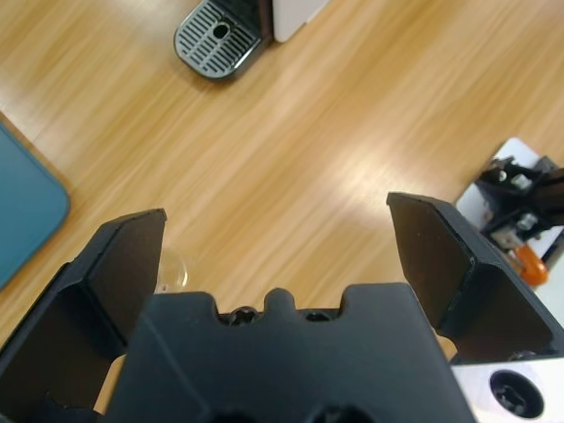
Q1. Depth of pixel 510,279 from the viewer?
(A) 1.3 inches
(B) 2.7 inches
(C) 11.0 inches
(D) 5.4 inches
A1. B

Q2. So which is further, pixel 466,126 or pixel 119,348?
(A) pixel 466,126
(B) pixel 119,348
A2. A

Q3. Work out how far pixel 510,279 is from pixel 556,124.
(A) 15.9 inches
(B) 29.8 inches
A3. A

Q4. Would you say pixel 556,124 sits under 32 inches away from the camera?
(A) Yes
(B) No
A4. A

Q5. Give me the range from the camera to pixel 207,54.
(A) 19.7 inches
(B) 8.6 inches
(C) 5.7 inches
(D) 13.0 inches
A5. D

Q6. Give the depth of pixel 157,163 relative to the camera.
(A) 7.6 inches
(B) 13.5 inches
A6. B

